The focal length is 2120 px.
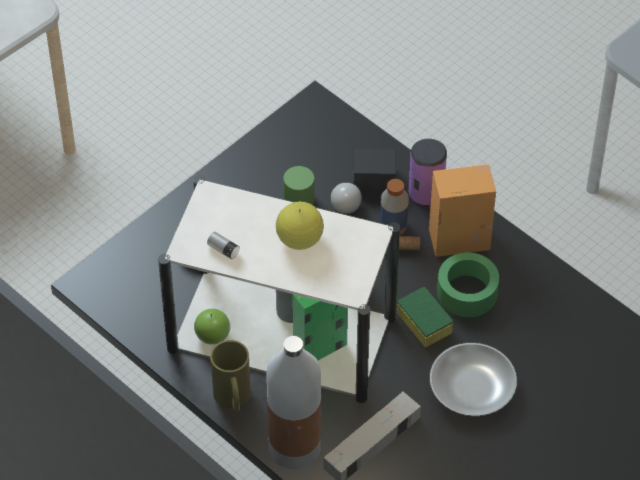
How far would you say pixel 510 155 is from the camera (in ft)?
15.98

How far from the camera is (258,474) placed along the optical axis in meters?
4.36

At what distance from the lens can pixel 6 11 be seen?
451.4 cm

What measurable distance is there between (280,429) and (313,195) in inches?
22.64

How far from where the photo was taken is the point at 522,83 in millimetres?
5003

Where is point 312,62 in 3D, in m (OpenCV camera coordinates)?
(-0.018, -0.423, 5.043)

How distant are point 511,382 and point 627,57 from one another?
3.435 feet

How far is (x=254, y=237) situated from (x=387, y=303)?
30.9 cm

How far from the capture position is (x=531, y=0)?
5.17m

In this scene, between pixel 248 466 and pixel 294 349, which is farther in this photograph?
pixel 248 466

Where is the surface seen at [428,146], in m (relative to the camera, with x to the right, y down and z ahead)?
(0.197, -0.170, 3.847)

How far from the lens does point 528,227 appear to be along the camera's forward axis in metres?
4.74

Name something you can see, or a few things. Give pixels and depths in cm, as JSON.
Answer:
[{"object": "mug", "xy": [230, 374], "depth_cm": 356.6}, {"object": "can", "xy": [424, 167], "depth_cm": 382.9}]

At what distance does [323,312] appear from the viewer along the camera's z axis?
3.60m

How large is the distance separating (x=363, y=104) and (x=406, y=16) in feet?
0.99

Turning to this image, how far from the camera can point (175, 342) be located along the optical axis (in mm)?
3695

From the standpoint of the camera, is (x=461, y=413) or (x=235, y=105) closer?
(x=461, y=413)

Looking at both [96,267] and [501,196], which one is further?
[501,196]
